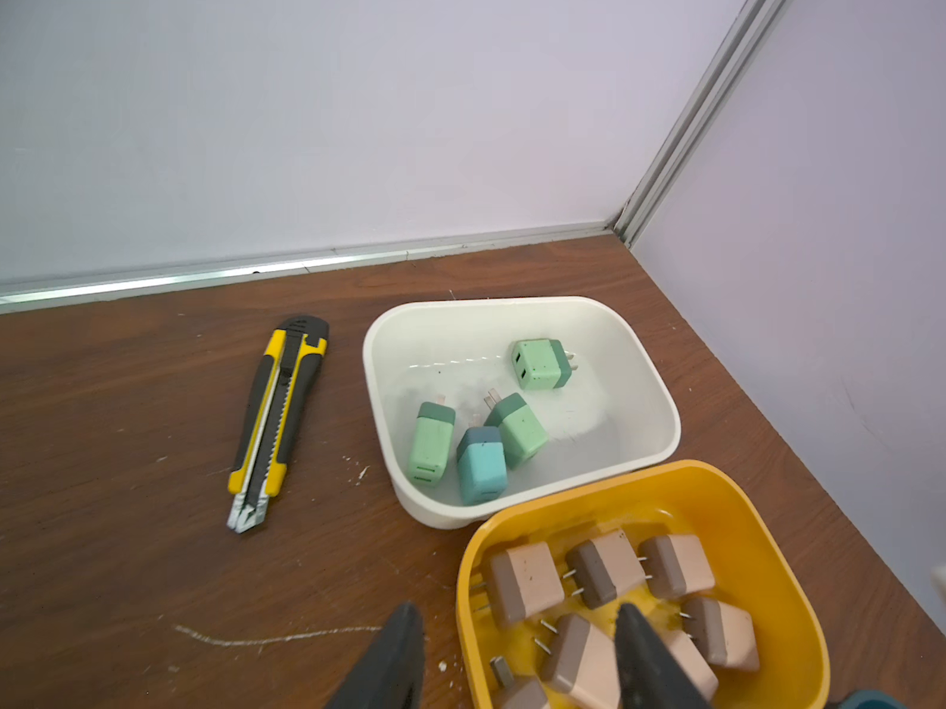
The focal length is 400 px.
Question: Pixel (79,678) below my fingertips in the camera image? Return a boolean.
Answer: true

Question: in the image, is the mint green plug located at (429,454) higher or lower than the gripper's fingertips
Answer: higher

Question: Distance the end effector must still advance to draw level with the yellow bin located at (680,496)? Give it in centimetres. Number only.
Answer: 20.5

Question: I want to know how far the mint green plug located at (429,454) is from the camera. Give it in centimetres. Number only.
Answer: 27.8

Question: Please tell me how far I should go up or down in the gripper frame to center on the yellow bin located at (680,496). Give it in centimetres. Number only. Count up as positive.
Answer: -14.9

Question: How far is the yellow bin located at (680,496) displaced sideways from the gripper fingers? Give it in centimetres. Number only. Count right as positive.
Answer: 14.4

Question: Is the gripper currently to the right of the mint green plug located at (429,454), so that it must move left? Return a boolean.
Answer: true

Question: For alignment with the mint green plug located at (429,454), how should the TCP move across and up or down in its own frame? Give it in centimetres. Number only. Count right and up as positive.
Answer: [-5.7, -7.9]

